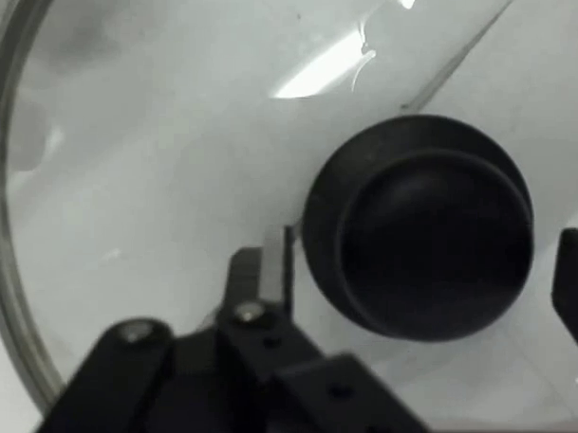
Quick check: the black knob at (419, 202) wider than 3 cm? Yep
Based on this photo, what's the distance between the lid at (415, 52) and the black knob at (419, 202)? Roughly 5.5 cm.
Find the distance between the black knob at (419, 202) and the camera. Around 17.7 cm.
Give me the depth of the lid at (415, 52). I'd estimate 20.9 cm.
